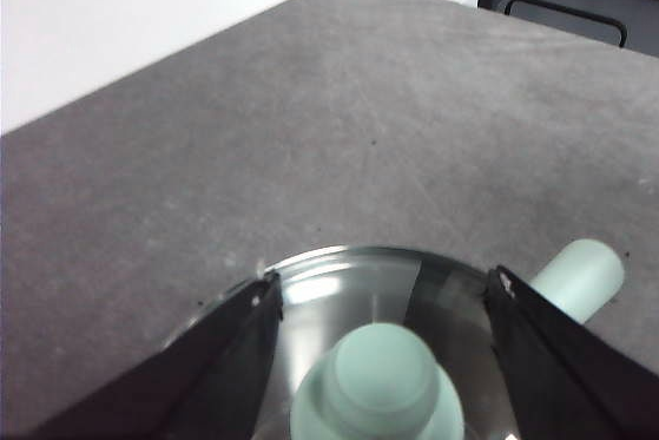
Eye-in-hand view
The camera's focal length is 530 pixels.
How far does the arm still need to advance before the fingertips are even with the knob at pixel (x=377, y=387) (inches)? 0.2
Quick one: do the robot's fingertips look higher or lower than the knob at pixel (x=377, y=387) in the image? Higher.
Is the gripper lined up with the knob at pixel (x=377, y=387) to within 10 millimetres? No.
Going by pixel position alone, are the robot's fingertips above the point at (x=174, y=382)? Yes.
